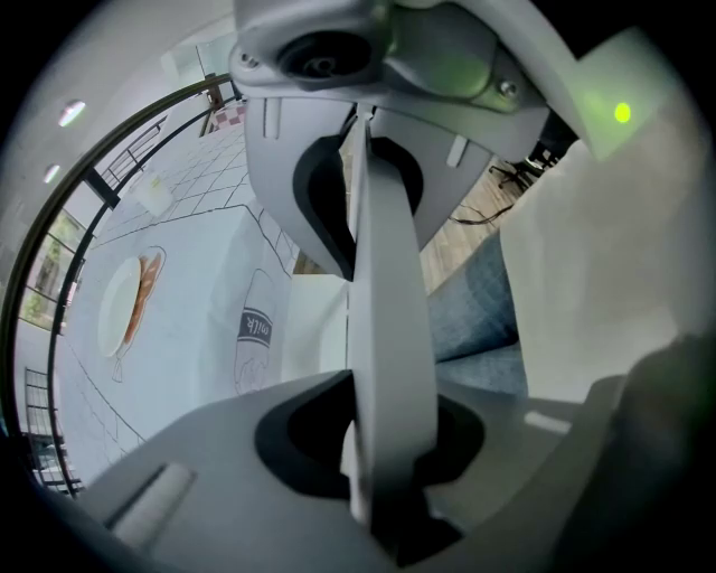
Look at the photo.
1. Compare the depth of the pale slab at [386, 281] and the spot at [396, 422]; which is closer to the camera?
spot at [396, 422]
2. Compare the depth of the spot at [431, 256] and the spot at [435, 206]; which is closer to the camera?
spot at [435, 206]
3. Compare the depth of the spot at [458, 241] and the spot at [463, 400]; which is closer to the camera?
spot at [463, 400]
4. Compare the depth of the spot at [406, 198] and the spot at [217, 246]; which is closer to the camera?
spot at [406, 198]
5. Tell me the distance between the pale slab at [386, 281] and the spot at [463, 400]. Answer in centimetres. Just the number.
6.1
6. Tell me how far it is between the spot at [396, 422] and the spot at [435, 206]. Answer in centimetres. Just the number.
8.6
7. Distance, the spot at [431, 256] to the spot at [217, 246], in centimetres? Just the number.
111.0
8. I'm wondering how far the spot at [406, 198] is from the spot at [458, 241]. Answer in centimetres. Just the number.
128.6
